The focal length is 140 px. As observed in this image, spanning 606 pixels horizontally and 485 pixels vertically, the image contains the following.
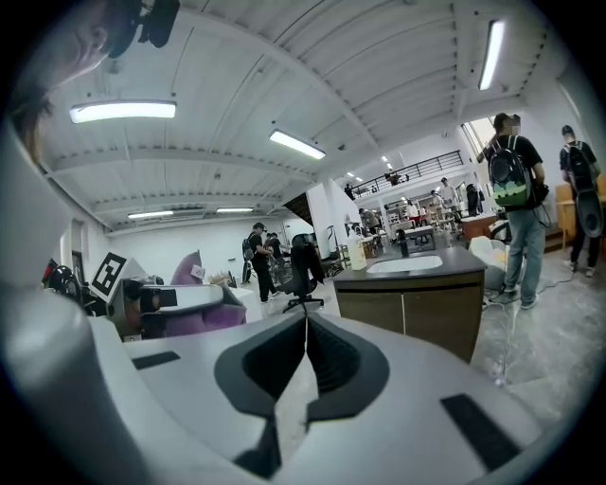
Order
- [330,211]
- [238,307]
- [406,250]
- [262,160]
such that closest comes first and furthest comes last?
[238,307] → [406,250] → [262,160] → [330,211]

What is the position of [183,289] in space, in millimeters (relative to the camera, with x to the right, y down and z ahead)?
(-142, 53, 131)

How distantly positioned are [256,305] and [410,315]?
170.7 cm

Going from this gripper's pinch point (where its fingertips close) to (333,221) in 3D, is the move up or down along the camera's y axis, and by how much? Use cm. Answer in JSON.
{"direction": "up", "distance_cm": 65.7}

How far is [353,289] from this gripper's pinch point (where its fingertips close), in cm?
78.4

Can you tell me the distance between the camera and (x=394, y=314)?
2.151 feet

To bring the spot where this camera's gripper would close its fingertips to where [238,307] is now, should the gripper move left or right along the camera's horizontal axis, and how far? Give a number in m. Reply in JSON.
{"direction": "left", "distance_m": 0.083}

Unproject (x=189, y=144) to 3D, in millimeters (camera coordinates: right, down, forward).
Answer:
(-1860, -1582, 1634)

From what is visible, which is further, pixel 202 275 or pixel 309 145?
pixel 309 145

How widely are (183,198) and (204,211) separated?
1155 mm

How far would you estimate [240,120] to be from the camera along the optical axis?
160.4 centimetres

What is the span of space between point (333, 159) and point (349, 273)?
351.2cm

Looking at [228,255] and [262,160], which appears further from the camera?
[228,255]

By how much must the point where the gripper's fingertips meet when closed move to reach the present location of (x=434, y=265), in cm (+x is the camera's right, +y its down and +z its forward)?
(68.1, 6.5, 49.4)

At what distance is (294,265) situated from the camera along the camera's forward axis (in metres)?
1.867

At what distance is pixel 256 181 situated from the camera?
3.648 meters

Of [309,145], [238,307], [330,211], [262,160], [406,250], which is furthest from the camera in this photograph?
[330,211]

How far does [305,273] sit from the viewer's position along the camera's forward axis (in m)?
1.969

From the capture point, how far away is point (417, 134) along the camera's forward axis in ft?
7.172

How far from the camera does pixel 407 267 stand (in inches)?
28.77

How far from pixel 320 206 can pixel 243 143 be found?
3126 millimetres

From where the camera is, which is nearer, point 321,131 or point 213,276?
point 321,131

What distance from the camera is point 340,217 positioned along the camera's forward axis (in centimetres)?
380.9

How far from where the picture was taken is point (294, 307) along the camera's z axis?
2299mm

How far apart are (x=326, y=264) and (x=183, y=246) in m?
4.724

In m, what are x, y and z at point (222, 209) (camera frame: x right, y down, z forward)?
(-2.581, -1.028, 3.964)

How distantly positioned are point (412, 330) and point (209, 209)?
548.6 cm
